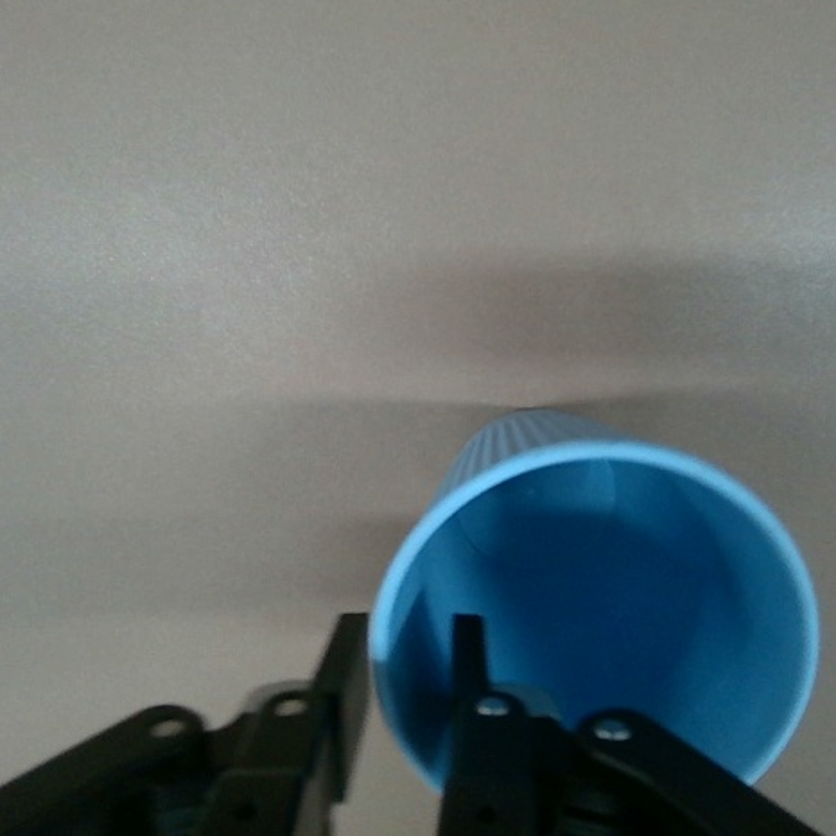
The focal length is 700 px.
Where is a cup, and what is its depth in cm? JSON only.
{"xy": [630, 578], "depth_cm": 19.2}
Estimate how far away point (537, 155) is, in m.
0.202
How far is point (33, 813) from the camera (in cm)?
9.1
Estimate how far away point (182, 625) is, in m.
0.231
